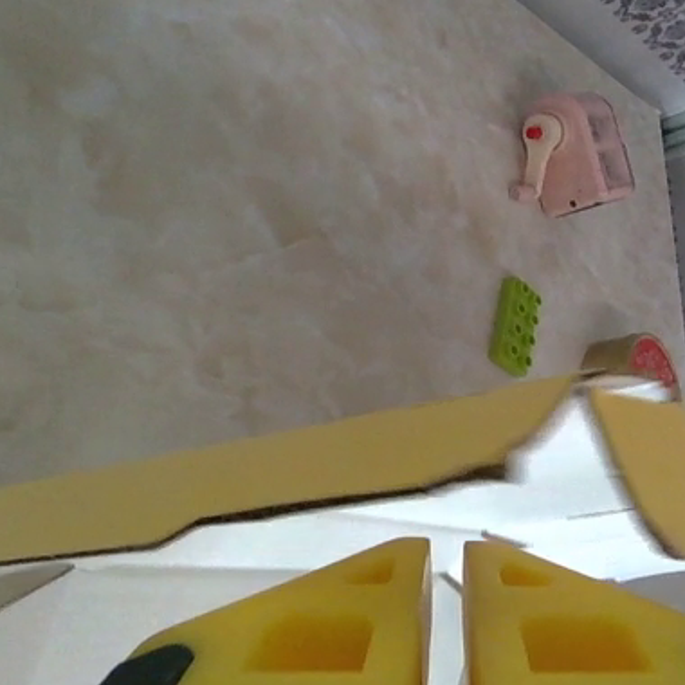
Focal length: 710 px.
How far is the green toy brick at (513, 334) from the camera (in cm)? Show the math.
True size ≈ 6.5 cm
Opposite edges: (507, 372), (523, 282)
Size in the image = √((523 − 507)² + (372 − 282)²) = 91 px
Distance = focal length × true size ÷ size in the image = 710 × 6.5 ÷ 91 = 50.7 cm
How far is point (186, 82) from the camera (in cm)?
32.7
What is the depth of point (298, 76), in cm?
38.1
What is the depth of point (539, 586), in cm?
7.6
